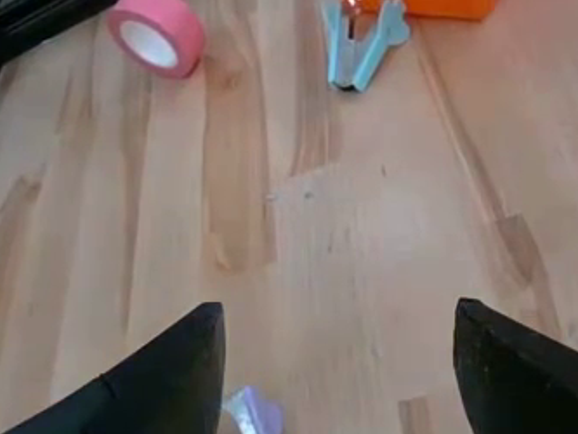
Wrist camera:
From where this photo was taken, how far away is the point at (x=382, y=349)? 224 mm
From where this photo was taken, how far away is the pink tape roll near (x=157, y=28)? 368 mm
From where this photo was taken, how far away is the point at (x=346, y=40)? 318 mm
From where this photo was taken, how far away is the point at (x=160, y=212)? 330 mm
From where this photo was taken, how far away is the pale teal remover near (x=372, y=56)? 307 mm
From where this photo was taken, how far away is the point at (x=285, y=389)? 233 mm
